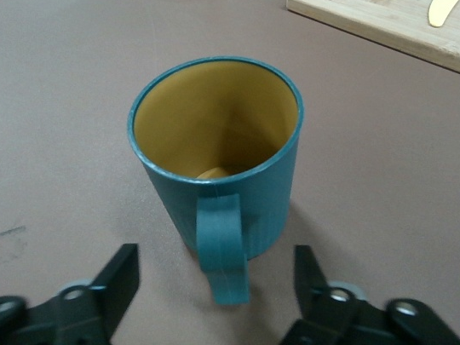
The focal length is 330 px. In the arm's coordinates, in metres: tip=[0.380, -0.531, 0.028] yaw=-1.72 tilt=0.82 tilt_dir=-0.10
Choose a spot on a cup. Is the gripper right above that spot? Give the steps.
Cup: pixel (214, 125)
Going straight down, the gripper lands at: (216, 269)
Gap right in the picture ≈ -0.002 m
Gap up in the picture ≈ 0.090 m
Picture right, in the arm's axes = (cos(yaw), sin(yaw)) = (cos(-1.72), sin(-1.72)) = (-0.149, -0.989)
Picture up, in the arm's axes = (-sin(yaw), cos(yaw)) = (0.989, -0.149)
Move = gap right × picture right + gap up × picture up = -0.002 × (-0.149, -0.989) + 0.090 × (0.989, -0.149) = (0.089, -0.011) m
Goal = tip + move = (0.380, -0.531) + (0.089, -0.011) = (0.469, -0.542) m
Distance to move = √(0.089² + (-0.011)²) = 0.090 m
Lined up (within 0.02 m)? 0.090 ≥ 0.02, so no
